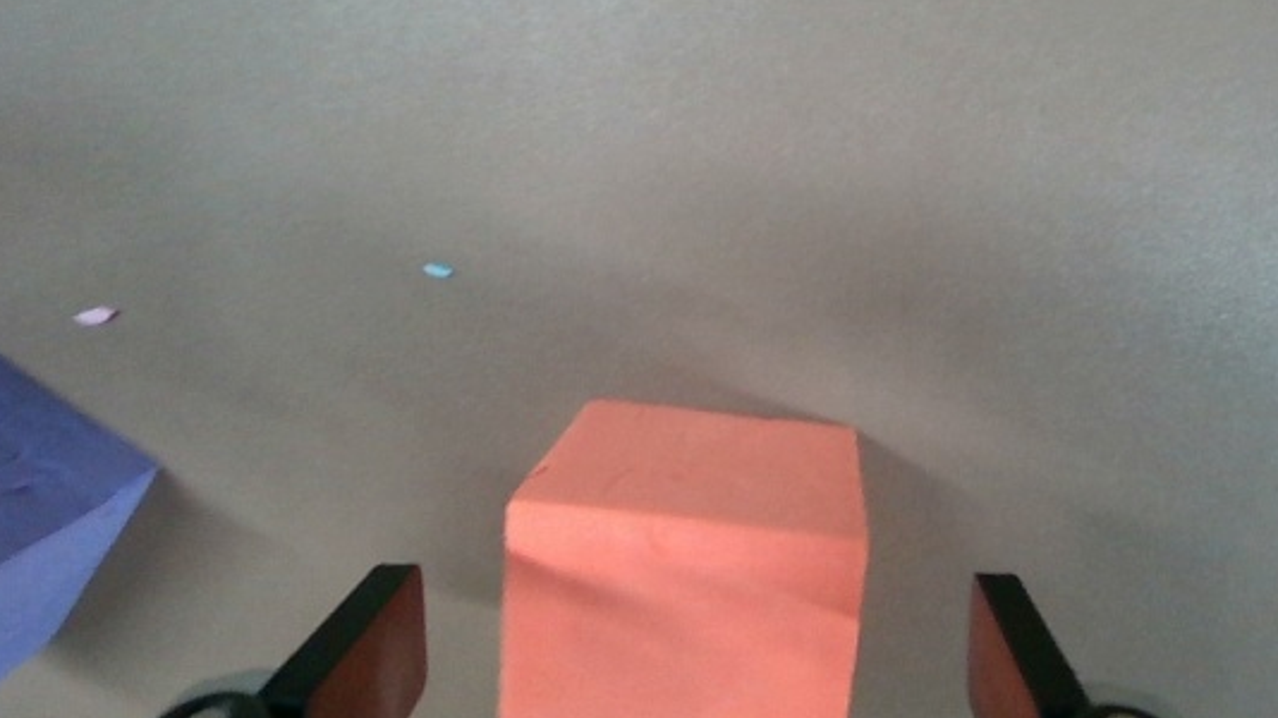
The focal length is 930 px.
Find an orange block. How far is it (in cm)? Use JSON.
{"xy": [680, 642], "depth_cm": 16.0}
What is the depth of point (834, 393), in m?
0.214
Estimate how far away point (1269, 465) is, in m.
0.213
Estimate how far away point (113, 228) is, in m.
0.212
